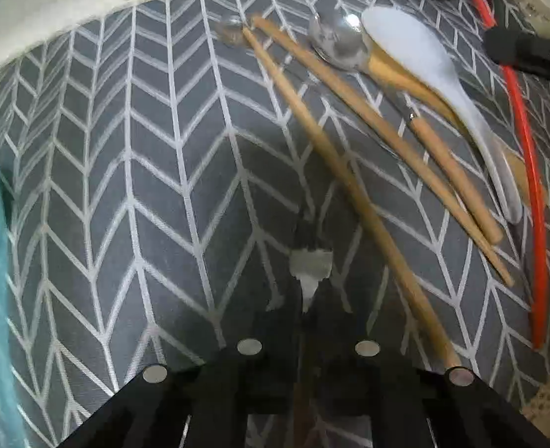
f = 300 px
The depth at the point at (374, 200) is 144 mm.
The depth at the point at (127, 206) is 137 mm.
The depth at the point at (450, 11) is 216 mm.
The depth at the point at (305, 185) is 145 mm.
The depth at the point at (93, 403) is 106 mm.
The depth at the point at (221, 58) is 171 mm.
